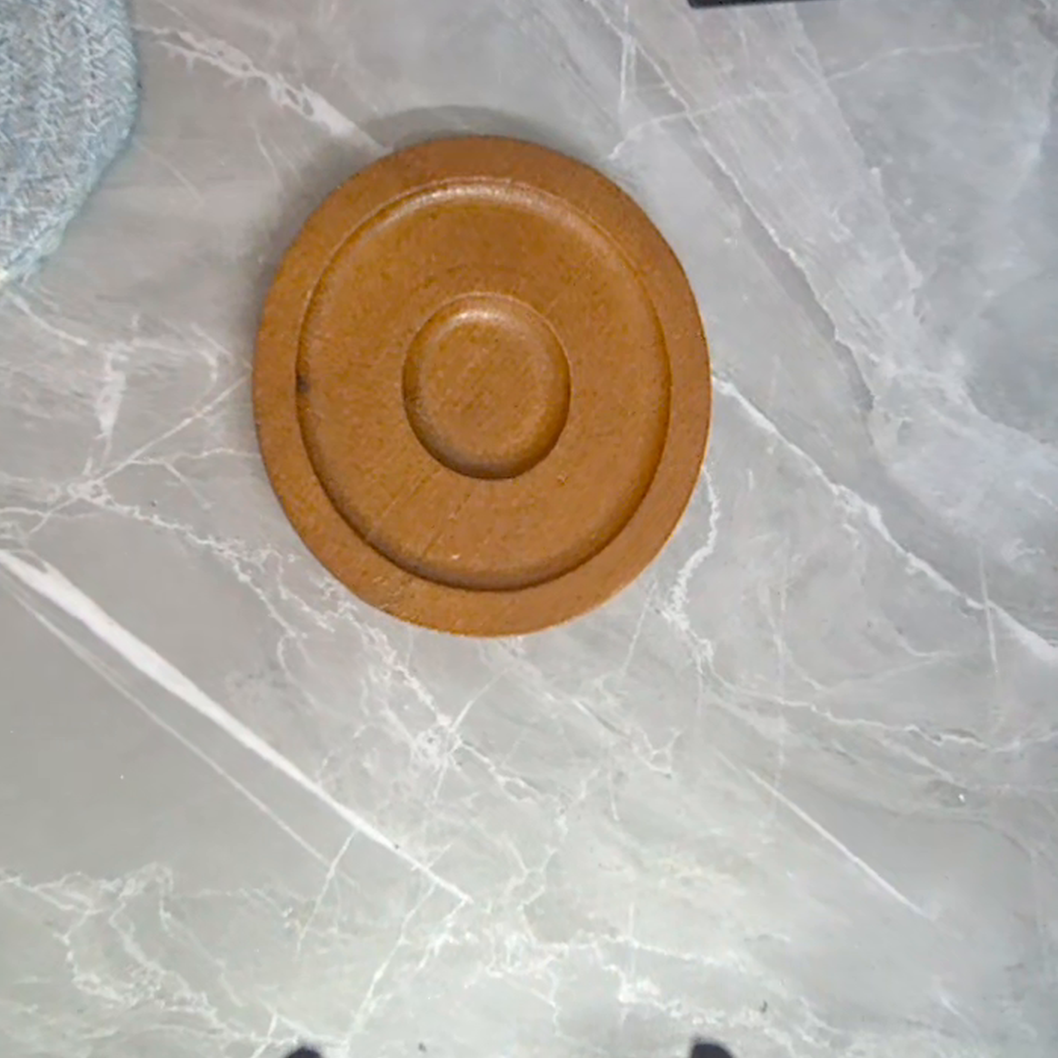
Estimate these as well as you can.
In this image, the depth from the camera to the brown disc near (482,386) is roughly 24 cm.
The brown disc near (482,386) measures 11 cm across.
